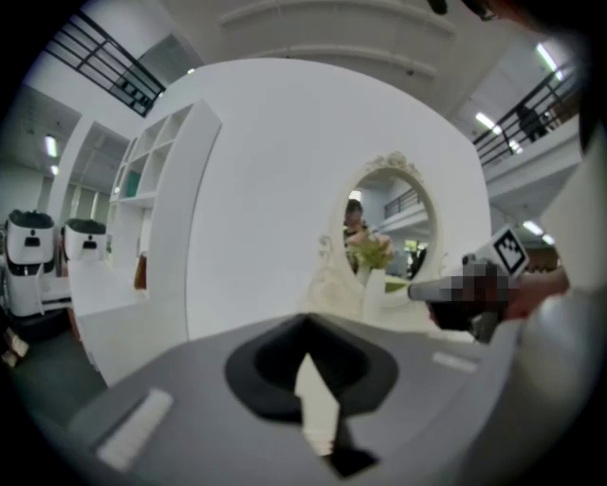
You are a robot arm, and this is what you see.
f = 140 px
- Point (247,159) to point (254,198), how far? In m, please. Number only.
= 0.246
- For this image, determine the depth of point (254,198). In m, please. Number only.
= 0.658
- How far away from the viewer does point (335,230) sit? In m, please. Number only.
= 0.569
